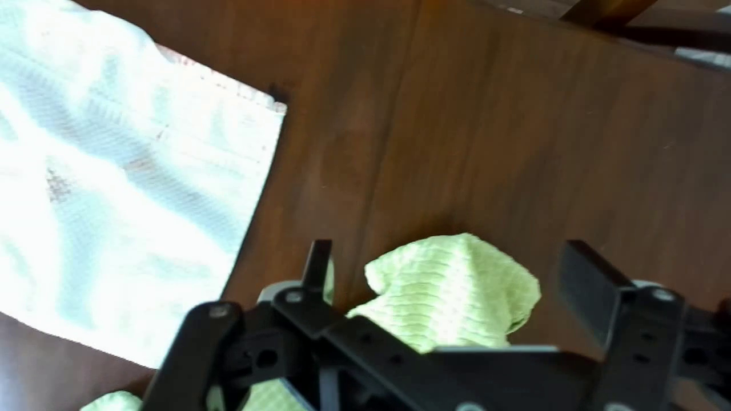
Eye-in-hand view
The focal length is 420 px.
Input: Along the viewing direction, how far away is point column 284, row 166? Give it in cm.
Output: 36.4
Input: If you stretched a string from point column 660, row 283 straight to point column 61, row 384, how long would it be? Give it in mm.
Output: 566
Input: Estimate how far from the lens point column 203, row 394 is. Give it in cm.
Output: 8.1
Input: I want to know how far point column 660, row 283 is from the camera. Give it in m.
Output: 0.395
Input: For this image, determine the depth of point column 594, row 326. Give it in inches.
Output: 5.3
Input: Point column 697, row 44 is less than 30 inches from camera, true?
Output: Yes.
